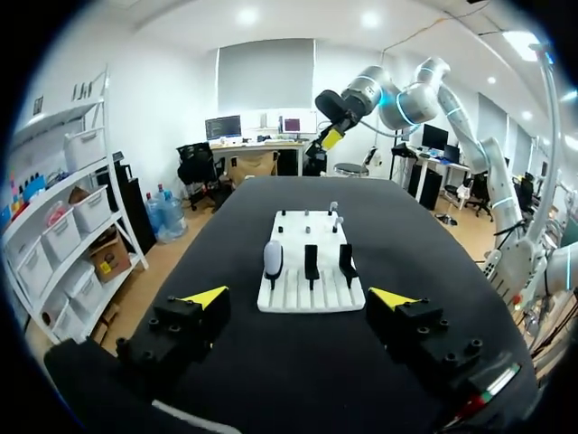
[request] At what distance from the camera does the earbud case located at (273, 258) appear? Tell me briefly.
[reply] 10.8 inches from the camera.
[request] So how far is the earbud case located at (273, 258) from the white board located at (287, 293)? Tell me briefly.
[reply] Roughly 2.3 inches.
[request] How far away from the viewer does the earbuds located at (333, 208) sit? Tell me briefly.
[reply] Looks like 19.0 inches.
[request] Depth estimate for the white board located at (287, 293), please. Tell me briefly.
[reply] The camera is 10.6 inches from the white board located at (287, 293).
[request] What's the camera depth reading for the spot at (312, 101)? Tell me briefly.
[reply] About 99.2 inches from the camera.
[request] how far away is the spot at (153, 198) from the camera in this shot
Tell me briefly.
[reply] Somewhere near 61.9 inches.
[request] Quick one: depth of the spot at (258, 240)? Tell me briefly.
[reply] Roughly 15.9 inches.
